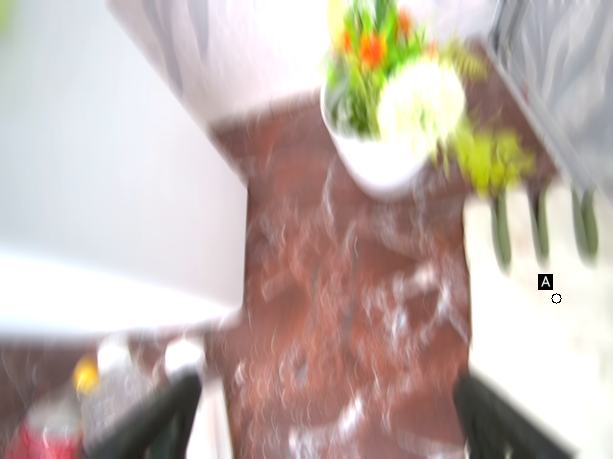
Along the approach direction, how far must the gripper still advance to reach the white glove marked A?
Approximately 4.9 in
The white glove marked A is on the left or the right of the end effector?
Right
